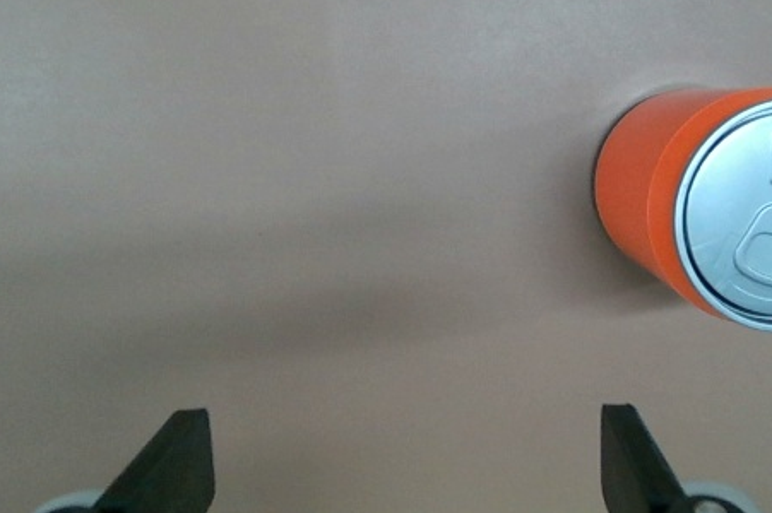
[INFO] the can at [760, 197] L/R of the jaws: right
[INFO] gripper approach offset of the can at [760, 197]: 29.0cm
